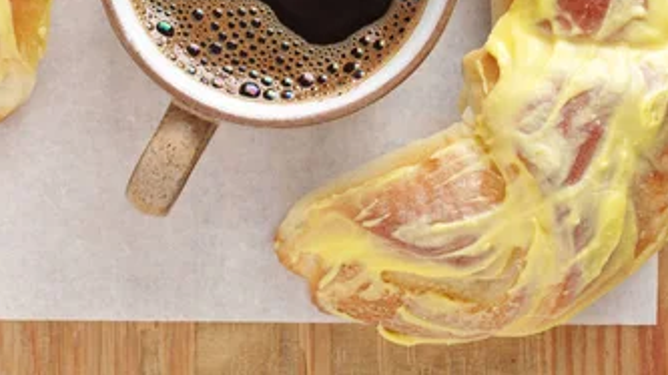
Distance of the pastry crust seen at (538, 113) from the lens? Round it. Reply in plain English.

The pastry crust seen at (538, 113) sits 43 cm from the camera.

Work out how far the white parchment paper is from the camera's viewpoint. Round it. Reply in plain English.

By my estimate, the white parchment paper is 46 cm from the camera.

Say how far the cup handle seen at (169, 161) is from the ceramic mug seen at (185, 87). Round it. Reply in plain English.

The real-world distance between the cup handle seen at (169, 161) and the ceramic mug seen at (185, 87) is approximately 2 cm.

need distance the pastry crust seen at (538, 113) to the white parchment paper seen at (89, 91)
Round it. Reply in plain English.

The distance of the pastry crust seen at (538, 113) from the white parchment paper seen at (89, 91) is about 12 cm.

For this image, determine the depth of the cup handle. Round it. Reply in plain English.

By my estimate, the cup handle is 41 cm from the camera.

